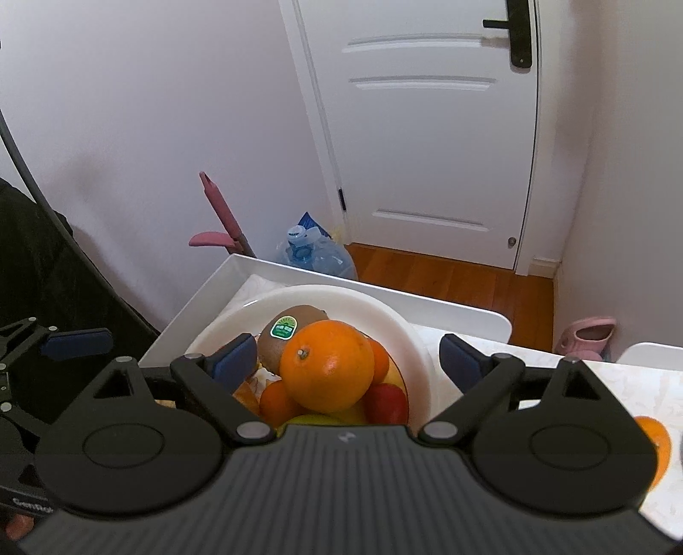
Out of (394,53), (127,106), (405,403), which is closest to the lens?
(405,403)

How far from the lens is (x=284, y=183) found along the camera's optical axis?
3.429ft

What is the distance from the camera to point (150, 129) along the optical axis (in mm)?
571

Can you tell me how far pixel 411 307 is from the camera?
0.24m

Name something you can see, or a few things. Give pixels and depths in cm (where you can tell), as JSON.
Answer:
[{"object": "water jug", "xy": [316, 252]}, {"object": "kiwi", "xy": [295, 329]}, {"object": "white bowl", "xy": [397, 316], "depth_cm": 22.1}, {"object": "big orange", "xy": [327, 370], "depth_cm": 15.7}]

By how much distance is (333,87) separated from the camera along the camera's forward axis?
969 millimetres

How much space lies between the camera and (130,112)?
20.12 inches

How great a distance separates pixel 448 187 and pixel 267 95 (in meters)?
0.69

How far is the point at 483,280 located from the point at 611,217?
2.183ft

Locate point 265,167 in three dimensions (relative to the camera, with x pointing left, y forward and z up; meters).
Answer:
(0.258, 0.952, 0.323)

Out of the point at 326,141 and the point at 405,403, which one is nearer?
the point at 405,403

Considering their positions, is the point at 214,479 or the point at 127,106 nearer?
the point at 214,479

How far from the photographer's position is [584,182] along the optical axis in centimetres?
79.1

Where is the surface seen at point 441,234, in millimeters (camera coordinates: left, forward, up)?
(-378, 1218, 137)

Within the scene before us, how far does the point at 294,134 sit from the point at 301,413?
1042mm

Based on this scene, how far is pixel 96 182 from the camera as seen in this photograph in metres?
0.48

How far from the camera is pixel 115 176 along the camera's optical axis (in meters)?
0.53

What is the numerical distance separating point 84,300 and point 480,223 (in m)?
1.20
